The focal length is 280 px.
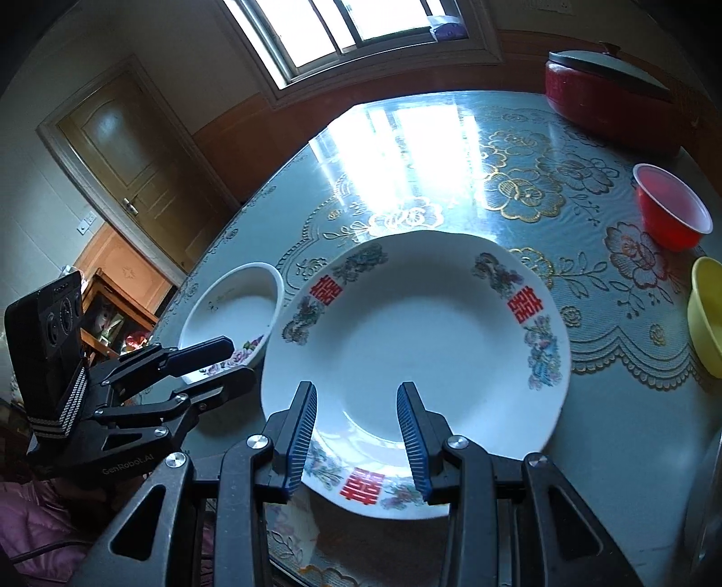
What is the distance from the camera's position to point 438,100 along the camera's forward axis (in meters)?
0.523

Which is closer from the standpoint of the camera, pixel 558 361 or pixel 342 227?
pixel 558 361

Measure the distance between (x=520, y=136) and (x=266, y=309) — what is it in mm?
459

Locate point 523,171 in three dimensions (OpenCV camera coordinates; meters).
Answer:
(0.214, -0.182, 0.274)

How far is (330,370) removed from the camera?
0.660ft

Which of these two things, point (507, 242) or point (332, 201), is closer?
point (507, 242)

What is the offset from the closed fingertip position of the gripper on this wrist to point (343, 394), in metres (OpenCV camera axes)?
(-0.010, 0.021, 0.067)

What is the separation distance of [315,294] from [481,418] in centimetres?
15.0

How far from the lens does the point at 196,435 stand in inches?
9.15

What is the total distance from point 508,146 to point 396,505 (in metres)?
0.450

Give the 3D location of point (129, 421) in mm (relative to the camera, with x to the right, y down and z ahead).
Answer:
(-123, 58, 105)

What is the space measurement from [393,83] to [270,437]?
1.560 metres

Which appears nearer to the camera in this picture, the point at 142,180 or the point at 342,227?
the point at 342,227

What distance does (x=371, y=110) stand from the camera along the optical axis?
24.22 inches

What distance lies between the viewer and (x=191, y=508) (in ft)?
0.175

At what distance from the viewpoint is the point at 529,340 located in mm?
141

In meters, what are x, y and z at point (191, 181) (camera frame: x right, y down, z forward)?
(-1.573, -1.272, 2.110)

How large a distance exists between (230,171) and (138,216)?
944 millimetres

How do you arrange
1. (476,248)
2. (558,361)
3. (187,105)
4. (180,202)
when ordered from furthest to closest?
(180,202) → (187,105) → (476,248) → (558,361)

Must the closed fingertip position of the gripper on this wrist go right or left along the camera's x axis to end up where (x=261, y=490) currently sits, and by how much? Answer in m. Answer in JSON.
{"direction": "left", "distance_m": 0.027}

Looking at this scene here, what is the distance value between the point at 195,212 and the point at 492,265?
2.798 m

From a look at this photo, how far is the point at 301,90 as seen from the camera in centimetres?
124.3

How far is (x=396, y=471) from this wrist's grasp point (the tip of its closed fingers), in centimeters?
5.5

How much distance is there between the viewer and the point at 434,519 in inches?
5.20

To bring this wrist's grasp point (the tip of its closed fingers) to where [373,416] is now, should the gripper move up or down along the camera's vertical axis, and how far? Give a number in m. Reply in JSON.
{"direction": "down", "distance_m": 0.033}

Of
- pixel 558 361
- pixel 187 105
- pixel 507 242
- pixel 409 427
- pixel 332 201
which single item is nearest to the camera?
pixel 409 427

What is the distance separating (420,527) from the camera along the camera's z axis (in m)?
0.132
